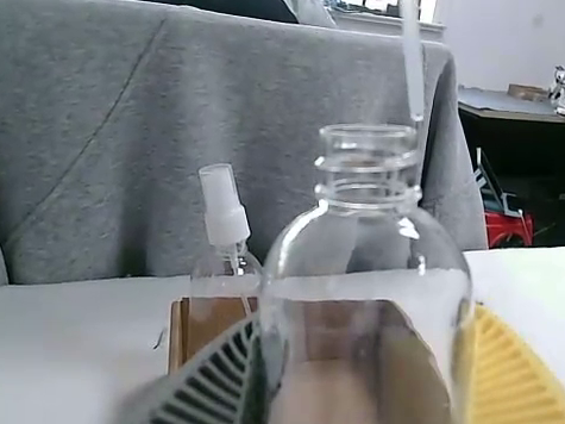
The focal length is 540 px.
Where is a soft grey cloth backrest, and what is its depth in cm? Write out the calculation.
Position in the image: (102, 100)
Edge pixels: (187, 8), (187, 270)
Span in the image = 270 - 8 = 262 px
Actual span ~ 21.3 cm
Distance from the camera = focal length * actual span / span in the image = 540 * 21.3 / 262 = 43.9 cm
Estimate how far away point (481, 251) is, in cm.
57.9
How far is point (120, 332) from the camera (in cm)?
38.0
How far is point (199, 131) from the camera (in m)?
0.439
